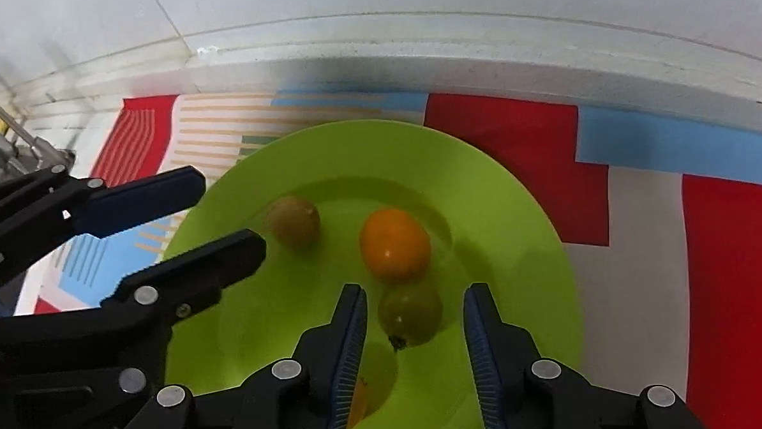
Input: In image coordinates where x increases rightward, what sign, negative or positive, does the horizontal displacement from the green fruit at pixel (410, 310) to the brown fruit at pixel (293, 218) have?
Output: negative
Input: Suppose each object is pasted where the other one was. Is the green fruit at pixel (410, 310) now to the right or left of the brown fruit at pixel (293, 218)?
Output: left
